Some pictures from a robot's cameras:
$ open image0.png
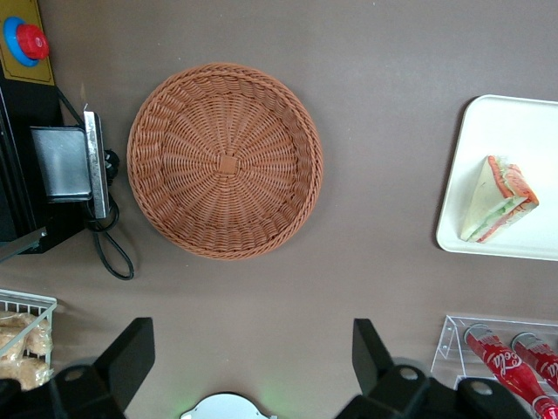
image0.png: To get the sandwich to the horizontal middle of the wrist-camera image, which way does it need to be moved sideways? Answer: left
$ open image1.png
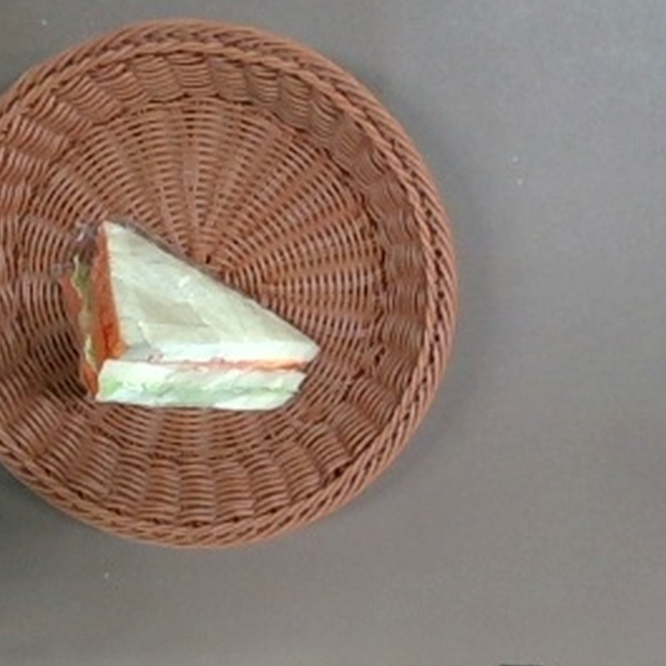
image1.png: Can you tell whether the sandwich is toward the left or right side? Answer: left
